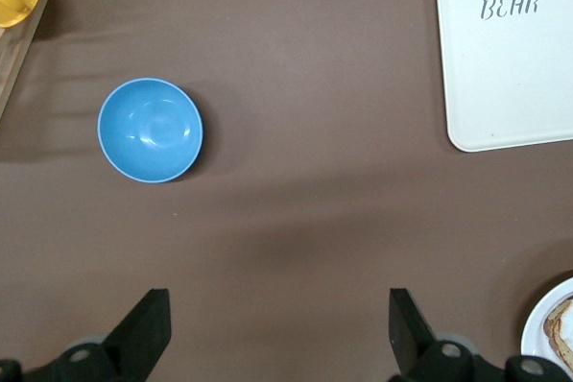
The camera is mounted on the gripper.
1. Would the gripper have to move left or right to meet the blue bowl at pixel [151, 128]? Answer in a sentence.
I'd say left.
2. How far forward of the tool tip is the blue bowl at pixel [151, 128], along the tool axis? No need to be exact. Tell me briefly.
Around 0.36 m forward.
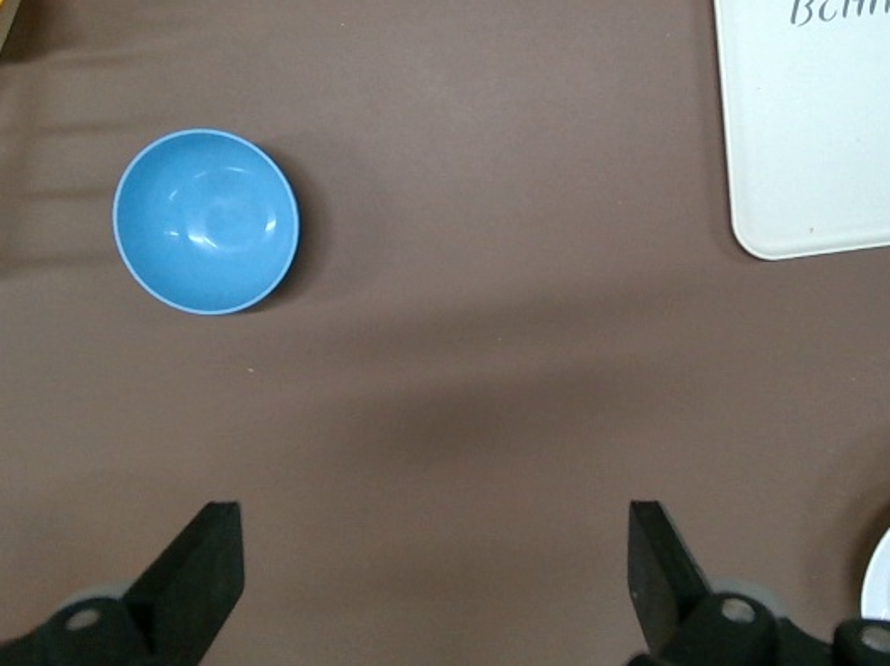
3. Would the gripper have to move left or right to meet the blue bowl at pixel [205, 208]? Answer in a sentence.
I'd say left.
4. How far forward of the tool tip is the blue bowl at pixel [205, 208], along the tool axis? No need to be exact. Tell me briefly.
Around 0.35 m forward.
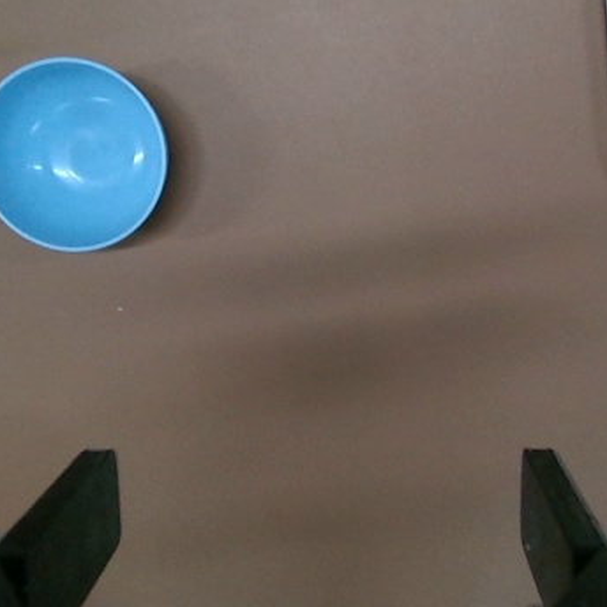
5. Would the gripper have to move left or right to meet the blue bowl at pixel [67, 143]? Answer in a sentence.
I'd say left.
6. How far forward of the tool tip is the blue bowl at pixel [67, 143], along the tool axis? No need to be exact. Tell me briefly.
Around 0.35 m forward.
